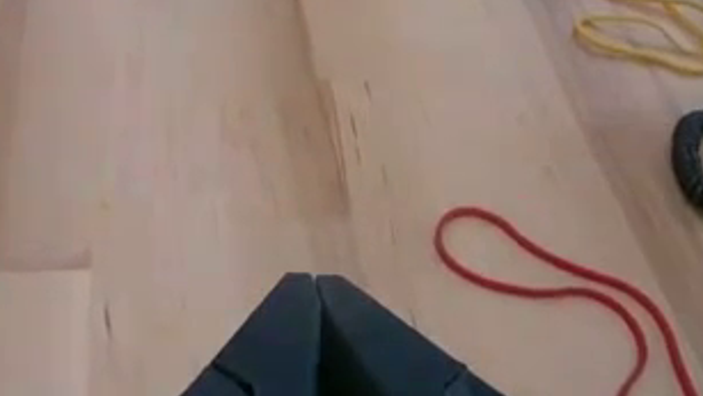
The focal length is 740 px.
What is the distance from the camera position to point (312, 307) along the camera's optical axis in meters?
0.093

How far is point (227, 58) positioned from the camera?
1.027 feet

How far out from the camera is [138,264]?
0.797ft

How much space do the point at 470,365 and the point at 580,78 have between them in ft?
0.542

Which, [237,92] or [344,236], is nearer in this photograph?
[344,236]

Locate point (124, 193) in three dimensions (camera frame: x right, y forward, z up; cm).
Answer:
(-8.2, 25.9, 0.2)

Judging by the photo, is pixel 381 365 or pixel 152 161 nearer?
pixel 381 365

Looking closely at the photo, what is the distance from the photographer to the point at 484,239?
28.2 cm

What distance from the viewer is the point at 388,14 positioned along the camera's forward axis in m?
0.354

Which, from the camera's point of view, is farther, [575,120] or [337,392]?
[575,120]

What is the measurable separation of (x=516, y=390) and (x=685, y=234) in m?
0.108

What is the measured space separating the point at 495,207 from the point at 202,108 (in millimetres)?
121

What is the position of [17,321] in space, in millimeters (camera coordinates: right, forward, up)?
(-105, 221, -39)

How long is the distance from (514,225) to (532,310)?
0.120ft

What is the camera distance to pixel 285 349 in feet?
0.260

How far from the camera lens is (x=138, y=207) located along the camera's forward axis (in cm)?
25.7

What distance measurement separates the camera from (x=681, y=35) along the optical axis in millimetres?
391

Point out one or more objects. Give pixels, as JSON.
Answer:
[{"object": "red band", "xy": [571, 294]}]
